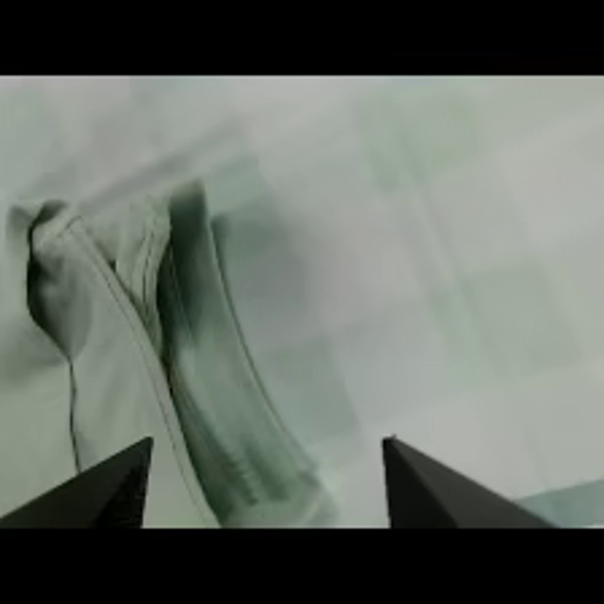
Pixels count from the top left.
Depth estimate for the spot at pixel [287, 260], please.
A. 0.26 m
B. 0.46 m
Answer: A. 0.26 m
Which is farther from the spot the photo was taken from, the spot at pixel [249, 211] or the spot at pixel [465, 384]?
A. the spot at pixel [249, 211]
B. the spot at pixel [465, 384]
Answer: A. the spot at pixel [249, 211]
How far back is the spot at pixel [122, 146] relative to the spot at pixel [556, 403], as seen by the camera?
A. 0.14 m
B. 0.07 m
C. 0.10 m
Answer: B. 0.07 m
Tell me how far into the scene the spot at pixel [475, 324] sits, measured from the camera.
A. 0.15 m
B. 0.23 m
Answer: B. 0.23 m
Looking at this photo, what's the depth of the spot at pixel [392, 233]?
A. 0.24 m
B. 0.46 m
Answer: A. 0.24 m
Report the point-to-point distance between the spot at pixel [475, 324] and the spot at pixel [392, 233].
A. 0.05 m
B. 0.09 m
Answer: A. 0.05 m
How far do you reckon the spot at pixel [465, 384] is from the spot at pixel [249, 211]?
A. 0.11 m
B. 0.53 m
C. 0.24 m
Answer: A. 0.11 m
